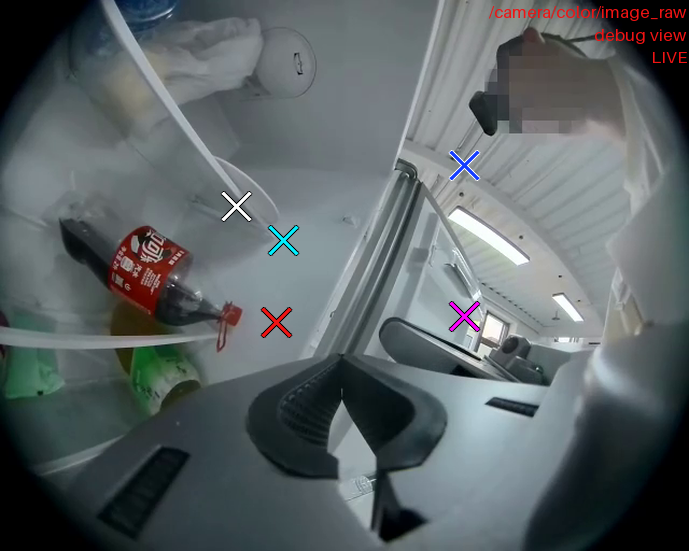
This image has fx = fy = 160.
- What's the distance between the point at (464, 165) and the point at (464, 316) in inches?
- About 68.1 inches.
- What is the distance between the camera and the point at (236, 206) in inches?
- About 7.8 inches.
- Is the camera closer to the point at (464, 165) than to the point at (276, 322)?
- No.
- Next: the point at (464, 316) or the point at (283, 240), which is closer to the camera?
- The point at (283, 240).
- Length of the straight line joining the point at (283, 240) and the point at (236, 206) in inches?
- About 3.9 inches.
